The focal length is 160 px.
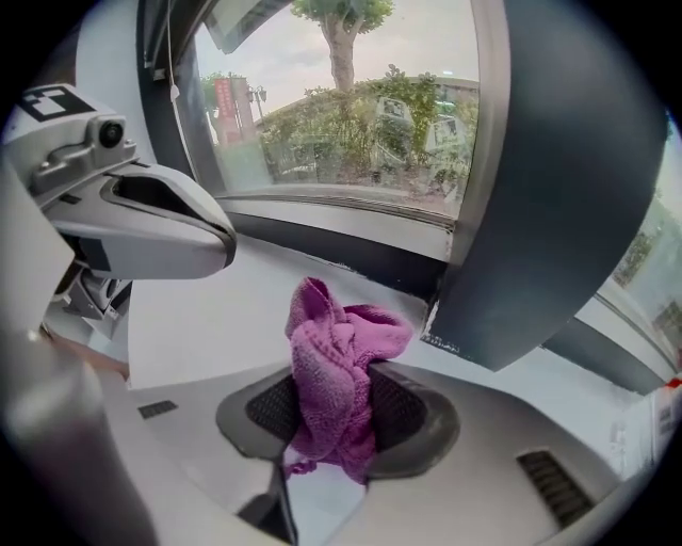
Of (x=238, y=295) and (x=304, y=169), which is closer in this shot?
(x=238, y=295)

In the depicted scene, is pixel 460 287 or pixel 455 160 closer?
pixel 460 287

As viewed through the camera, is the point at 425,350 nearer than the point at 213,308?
Yes

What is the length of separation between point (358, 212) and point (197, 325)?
0.254 meters

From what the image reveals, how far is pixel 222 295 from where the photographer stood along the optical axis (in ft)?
0.625

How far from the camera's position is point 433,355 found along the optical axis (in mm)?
113

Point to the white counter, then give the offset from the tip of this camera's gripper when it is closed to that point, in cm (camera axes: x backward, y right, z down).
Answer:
(203, 309), offset (-7.0, -17.9, -0.9)

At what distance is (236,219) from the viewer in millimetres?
291

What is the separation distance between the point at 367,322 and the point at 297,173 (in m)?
0.290

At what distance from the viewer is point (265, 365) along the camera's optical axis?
0.124 meters

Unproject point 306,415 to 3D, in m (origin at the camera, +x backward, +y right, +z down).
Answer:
(-0.064, -0.017, 0.068)

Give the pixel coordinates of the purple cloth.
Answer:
(333, 342)

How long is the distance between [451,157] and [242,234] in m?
0.380

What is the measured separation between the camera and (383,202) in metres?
0.203

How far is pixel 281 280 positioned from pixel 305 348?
14.4 cm

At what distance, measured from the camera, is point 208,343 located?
0.141 meters

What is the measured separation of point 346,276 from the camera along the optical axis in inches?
7.34

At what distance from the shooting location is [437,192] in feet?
0.518

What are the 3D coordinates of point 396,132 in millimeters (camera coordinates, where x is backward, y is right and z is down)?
(-142, 65, -165)
